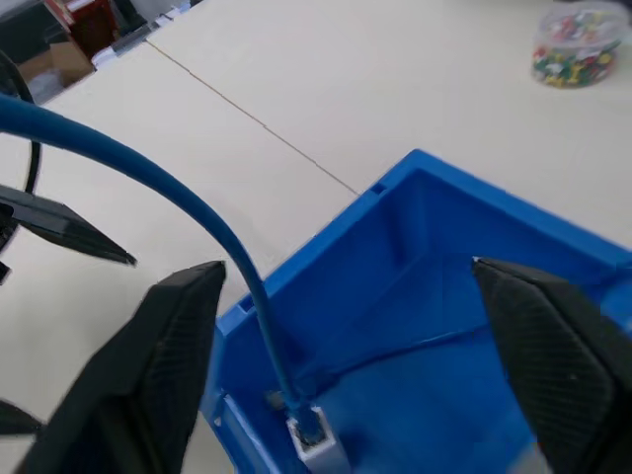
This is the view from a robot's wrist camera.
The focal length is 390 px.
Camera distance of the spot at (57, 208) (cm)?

16.8 cm

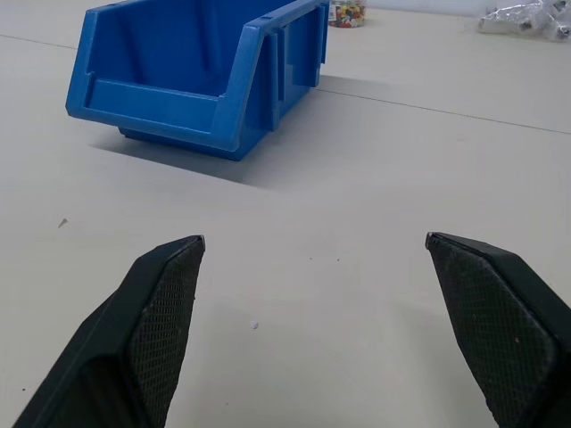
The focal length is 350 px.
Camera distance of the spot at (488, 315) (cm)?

7.3 cm

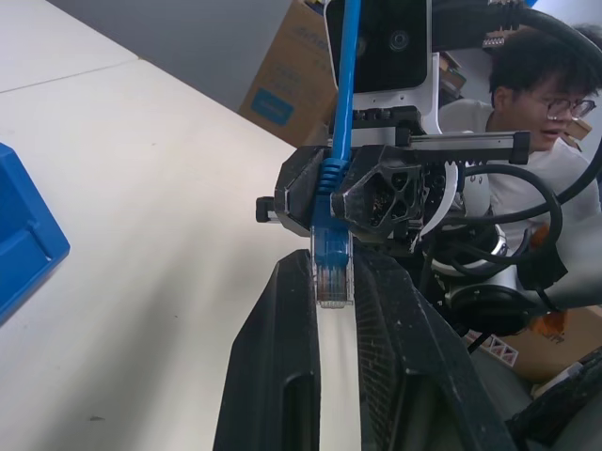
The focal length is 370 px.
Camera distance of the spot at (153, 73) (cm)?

56.8 cm

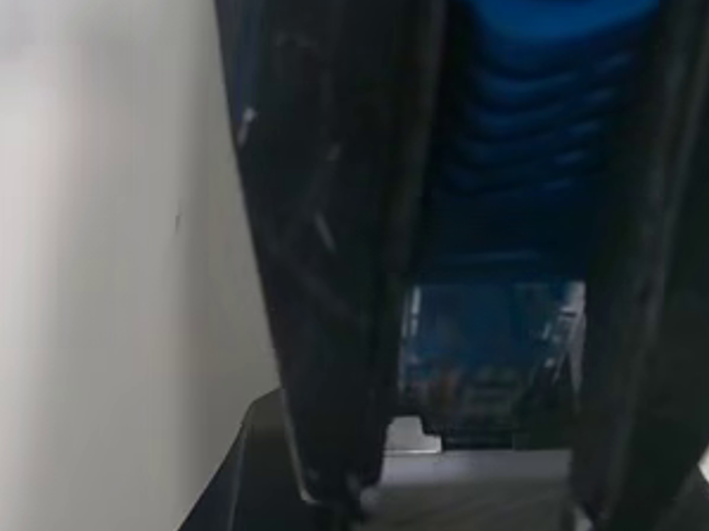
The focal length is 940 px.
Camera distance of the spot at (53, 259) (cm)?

12.0 cm

